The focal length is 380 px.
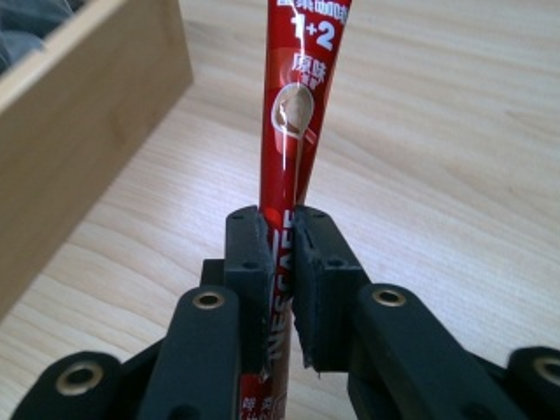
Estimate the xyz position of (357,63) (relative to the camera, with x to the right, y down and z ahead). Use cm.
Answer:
(5.0, -9.6, 25.4)

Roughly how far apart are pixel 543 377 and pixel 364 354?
2.5 centimetres

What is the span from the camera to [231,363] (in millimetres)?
54

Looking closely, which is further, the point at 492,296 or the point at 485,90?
the point at 485,90

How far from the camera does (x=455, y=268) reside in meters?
0.182

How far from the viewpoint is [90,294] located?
16.6cm

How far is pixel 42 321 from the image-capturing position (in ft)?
0.521

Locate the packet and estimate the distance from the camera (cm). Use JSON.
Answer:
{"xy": [298, 105], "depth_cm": 9.0}

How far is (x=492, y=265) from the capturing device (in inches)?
7.22

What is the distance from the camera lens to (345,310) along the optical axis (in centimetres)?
7.6

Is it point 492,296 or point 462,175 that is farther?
point 462,175

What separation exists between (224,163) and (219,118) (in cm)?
3.5

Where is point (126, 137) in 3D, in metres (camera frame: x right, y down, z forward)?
(-0.082, -0.039, 0.197)

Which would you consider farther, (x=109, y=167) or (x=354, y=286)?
(x=109, y=167)

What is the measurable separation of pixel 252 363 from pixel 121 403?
2.9 centimetres

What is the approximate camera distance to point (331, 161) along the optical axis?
211 millimetres

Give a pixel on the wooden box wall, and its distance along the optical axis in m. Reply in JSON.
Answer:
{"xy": [4, 184], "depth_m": 0.135}

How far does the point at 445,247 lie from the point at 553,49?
176 mm

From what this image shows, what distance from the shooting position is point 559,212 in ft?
0.653
